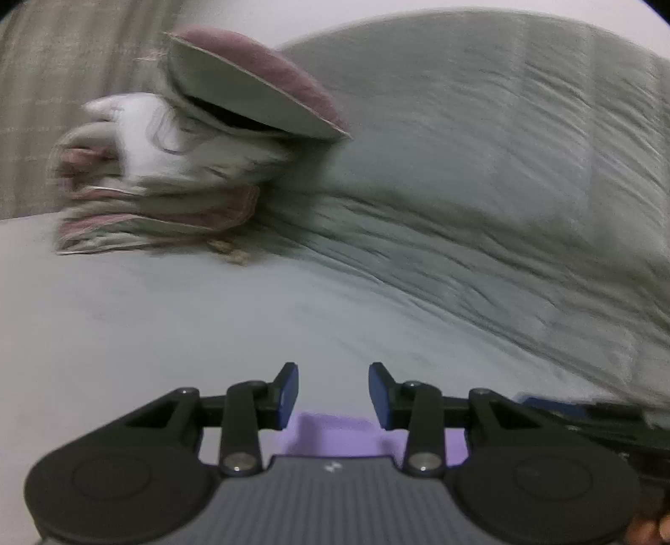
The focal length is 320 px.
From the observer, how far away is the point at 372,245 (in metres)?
0.513

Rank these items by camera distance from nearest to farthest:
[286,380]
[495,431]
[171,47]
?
1. [495,431]
2. [286,380]
3. [171,47]

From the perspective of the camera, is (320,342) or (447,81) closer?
(320,342)

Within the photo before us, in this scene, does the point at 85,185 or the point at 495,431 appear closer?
the point at 495,431

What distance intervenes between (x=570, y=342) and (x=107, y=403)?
0.450 m

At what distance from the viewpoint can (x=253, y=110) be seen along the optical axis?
0.517 meters

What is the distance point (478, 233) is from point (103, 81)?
2.157 metres

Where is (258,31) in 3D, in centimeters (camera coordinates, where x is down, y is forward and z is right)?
(-98.3, 98.2, -30.2)

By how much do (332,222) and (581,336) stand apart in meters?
0.445

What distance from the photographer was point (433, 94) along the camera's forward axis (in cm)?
46.8

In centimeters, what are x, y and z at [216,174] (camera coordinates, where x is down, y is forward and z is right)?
(-18.4, 54.0, -21.8)

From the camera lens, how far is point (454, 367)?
0.841 ft

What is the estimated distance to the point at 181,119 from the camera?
478 millimetres

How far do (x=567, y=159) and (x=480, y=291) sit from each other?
22.5 centimetres

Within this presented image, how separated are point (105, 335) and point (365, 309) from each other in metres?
0.263

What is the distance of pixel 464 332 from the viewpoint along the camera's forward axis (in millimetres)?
321

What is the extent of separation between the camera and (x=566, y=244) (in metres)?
0.325

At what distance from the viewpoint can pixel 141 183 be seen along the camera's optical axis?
0.452 m

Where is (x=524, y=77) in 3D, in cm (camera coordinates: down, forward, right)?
(-32.4, 37.4, 30.5)

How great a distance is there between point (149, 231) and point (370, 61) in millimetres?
569

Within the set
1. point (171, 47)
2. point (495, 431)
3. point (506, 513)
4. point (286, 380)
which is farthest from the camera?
point (171, 47)

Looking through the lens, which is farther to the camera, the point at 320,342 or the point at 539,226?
the point at 539,226

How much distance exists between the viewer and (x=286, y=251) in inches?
20.85
